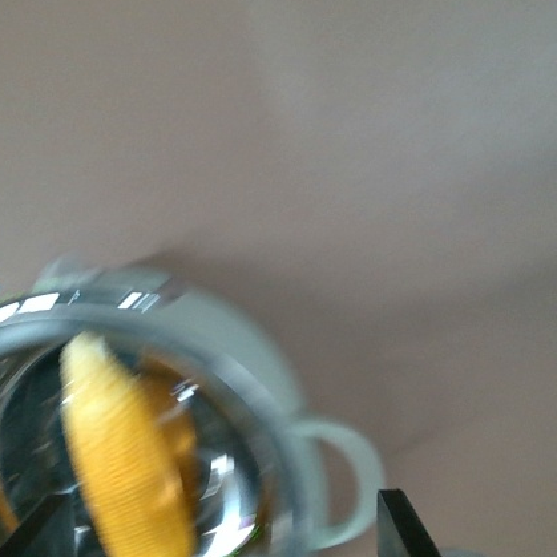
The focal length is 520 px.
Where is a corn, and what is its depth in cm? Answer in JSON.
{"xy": [124, 463], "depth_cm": 27.3}
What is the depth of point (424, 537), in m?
0.12
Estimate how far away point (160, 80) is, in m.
0.36
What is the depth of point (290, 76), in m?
0.35
